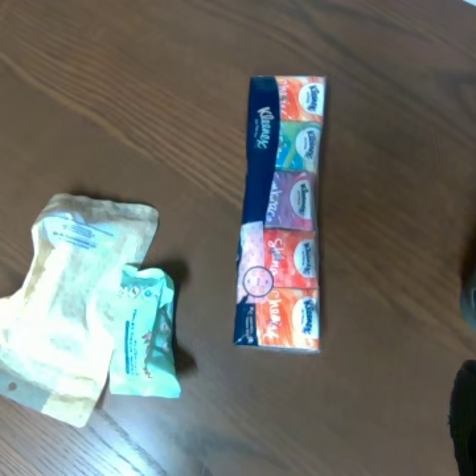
[INFO] the green pouch at <143, 376> measured length (meters): 0.117
[INFO] required jaw opening for the green pouch at <143, 376> (meters): 0.056
[INFO] camera range to the green pouch at <143, 376> (meters): 0.392
[INFO] distance camera to the beige pouch at <32, 341> (meters): 0.418
